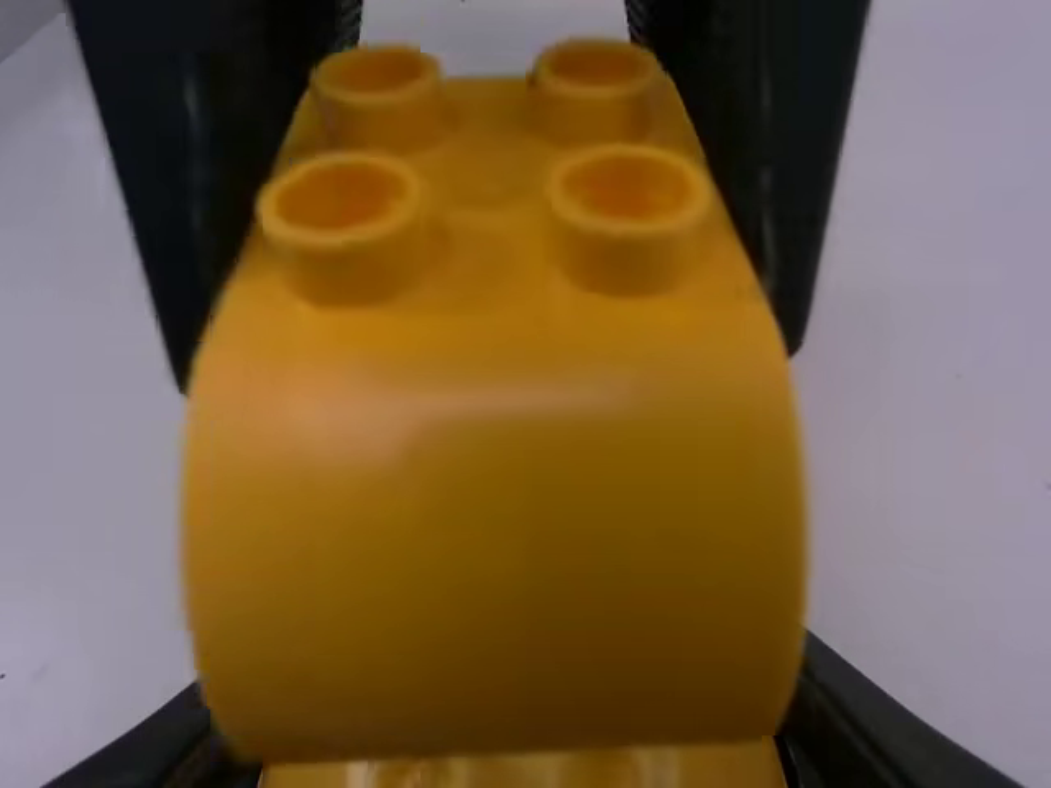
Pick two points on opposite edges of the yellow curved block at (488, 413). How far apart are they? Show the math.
Physical size: about 3.4 cm
Opposite edges: (188, 413), (797, 413)
Size in the image = 797 - 188 = 609 px
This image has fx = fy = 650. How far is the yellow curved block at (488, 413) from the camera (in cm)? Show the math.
Distance from the camera = focal length * physical size / size in the image = 650 * 3.4 / 609 = 3.6 cm
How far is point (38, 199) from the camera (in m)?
0.194
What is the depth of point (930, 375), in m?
0.131
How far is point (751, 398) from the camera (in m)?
0.036
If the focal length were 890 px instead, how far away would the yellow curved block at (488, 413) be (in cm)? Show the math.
Distance from the camera = focal length * physical size / size in the image = 890 * 3.4 / 609 = 5.0 cm
